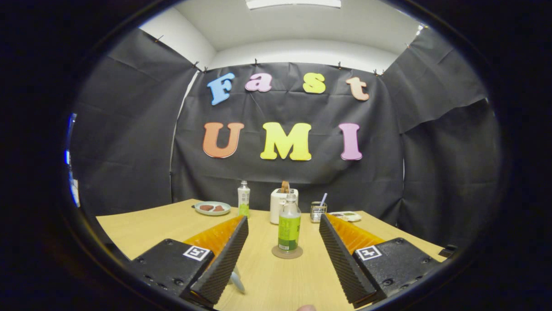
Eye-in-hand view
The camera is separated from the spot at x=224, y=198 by 0.91 m.
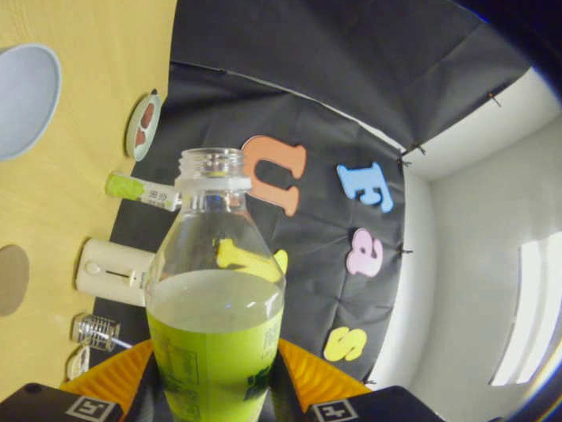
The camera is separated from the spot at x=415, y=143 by 1.40 m.
